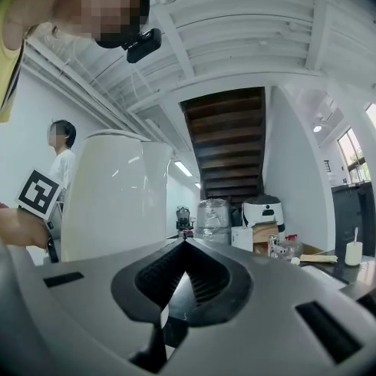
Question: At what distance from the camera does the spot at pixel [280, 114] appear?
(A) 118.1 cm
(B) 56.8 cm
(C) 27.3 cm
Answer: A

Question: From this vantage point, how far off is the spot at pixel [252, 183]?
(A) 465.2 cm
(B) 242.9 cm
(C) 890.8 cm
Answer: B

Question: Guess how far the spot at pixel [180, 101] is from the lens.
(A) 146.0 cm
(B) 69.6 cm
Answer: A

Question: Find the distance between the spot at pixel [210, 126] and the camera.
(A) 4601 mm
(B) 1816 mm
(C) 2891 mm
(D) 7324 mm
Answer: B

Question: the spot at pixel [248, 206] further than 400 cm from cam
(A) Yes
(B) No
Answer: B

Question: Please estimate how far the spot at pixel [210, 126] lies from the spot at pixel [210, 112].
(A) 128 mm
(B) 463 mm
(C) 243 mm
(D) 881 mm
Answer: C

